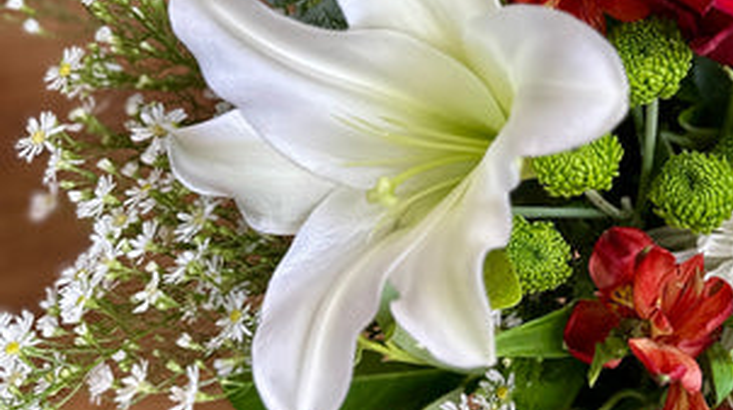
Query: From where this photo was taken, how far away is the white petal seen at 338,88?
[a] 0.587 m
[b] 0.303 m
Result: [a]
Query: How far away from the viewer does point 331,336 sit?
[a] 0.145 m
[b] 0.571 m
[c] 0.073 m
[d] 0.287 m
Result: [b]
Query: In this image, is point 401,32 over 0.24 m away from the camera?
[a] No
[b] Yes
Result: [b]
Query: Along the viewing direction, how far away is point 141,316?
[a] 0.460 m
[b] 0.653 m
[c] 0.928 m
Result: [b]
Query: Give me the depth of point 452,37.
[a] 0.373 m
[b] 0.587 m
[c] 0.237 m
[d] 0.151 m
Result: [b]
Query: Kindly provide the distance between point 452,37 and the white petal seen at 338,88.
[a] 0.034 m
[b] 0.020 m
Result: [a]
